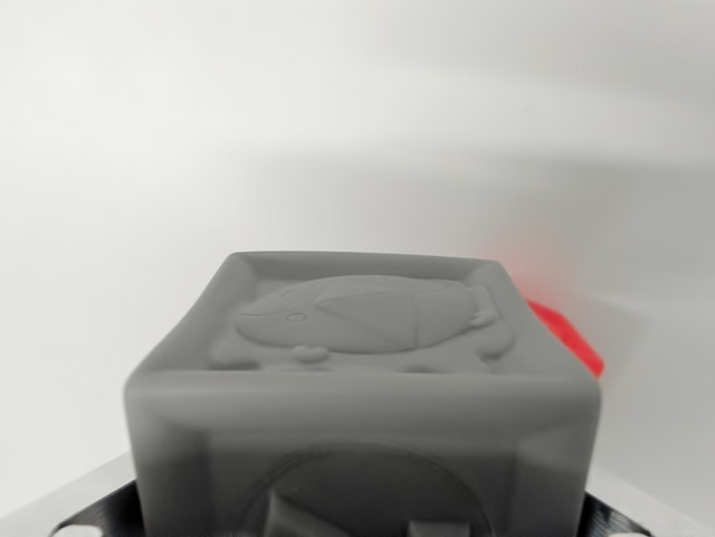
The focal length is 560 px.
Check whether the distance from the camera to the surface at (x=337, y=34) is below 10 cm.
no
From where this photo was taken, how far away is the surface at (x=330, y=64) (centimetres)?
It's roughly 24.4 cm from the lens.
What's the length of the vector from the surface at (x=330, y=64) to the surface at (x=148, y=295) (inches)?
Just about 5.5 in.
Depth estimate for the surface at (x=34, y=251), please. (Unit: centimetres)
Depth: 26.9 cm.
